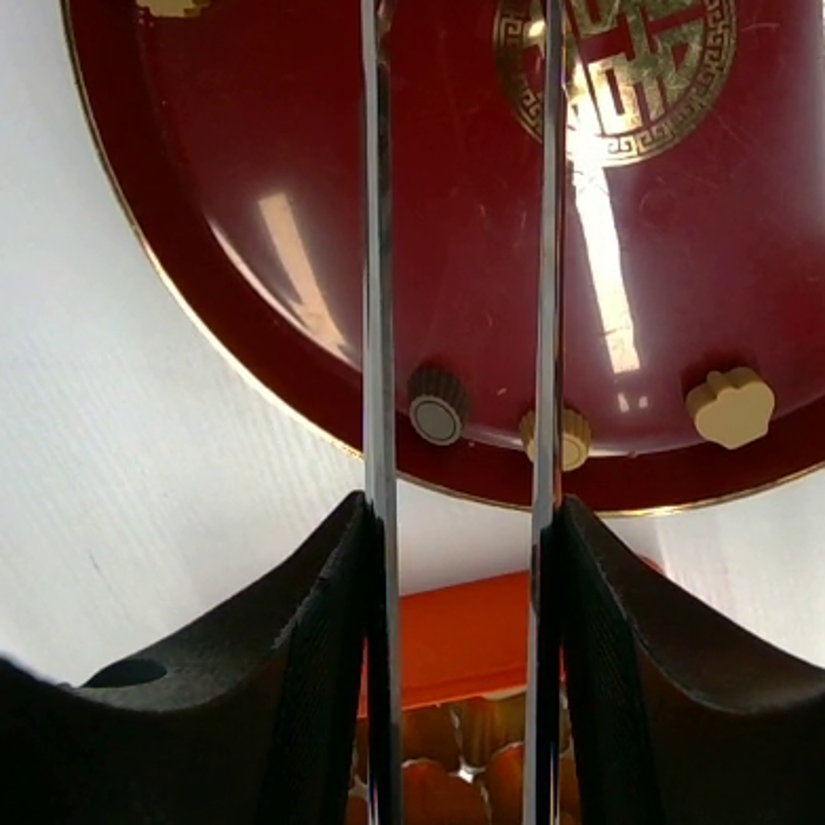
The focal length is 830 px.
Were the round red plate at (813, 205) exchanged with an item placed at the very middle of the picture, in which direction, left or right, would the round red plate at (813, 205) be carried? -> left
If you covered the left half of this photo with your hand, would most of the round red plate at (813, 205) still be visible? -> yes
